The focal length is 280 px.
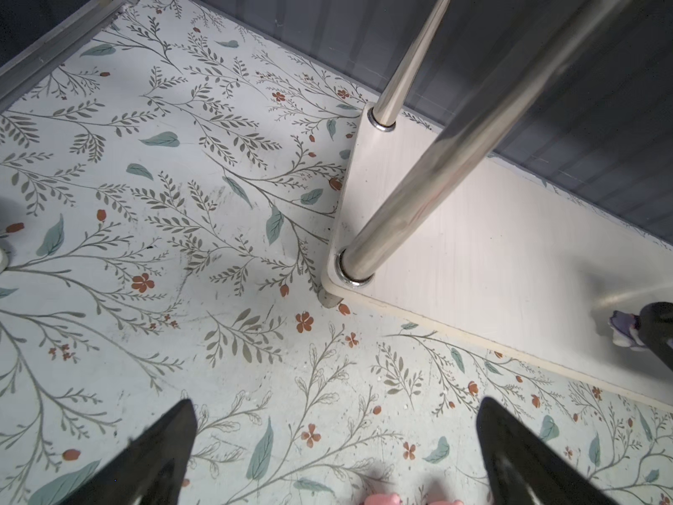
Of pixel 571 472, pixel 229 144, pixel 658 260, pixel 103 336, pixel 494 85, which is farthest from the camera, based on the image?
pixel 658 260

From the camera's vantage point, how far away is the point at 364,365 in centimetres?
24.7

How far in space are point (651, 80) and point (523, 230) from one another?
0.967ft

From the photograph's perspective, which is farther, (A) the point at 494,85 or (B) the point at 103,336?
(B) the point at 103,336

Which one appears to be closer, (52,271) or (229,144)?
(52,271)

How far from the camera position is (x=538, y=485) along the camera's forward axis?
0.220 ft

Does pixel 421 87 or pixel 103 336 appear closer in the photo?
pixel 103 336

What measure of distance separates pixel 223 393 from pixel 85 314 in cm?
10.8

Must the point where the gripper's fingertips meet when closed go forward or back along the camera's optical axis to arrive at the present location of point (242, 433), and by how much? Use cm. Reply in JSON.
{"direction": "forward", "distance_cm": 10.5}

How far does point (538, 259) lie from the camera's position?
0.914 feet

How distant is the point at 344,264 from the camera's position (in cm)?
19.7

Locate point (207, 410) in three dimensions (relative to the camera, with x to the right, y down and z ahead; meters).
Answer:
(-0.090, 0.103, 0.198)

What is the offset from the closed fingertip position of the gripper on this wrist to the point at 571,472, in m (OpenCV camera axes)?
(0.054, -0.004, -0.030)

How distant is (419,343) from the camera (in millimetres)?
273

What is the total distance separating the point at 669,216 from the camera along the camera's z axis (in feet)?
1.708

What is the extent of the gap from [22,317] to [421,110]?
51.1 cm

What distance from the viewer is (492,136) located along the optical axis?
0.094 m

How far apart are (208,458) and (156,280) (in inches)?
4.92

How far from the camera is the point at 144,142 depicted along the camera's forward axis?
10.37 inches

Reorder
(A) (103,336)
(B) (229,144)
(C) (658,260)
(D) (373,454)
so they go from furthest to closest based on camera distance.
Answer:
(C) (658,260), (B) (229,144), (D) (373,454), (A) (103,336)

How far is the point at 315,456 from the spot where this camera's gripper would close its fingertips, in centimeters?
14.5

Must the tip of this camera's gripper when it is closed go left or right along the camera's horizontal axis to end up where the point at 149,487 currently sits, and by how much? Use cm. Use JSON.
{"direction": "left", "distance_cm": 4.8}

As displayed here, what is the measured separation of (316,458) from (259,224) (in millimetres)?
185

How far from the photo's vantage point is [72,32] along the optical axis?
338 millimetres

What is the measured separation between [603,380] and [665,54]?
38.0 cm

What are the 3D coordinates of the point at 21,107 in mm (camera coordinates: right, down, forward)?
(-266, -115, 239)

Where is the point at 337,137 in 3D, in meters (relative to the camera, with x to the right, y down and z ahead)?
(0.002, -0.132, 0.349)
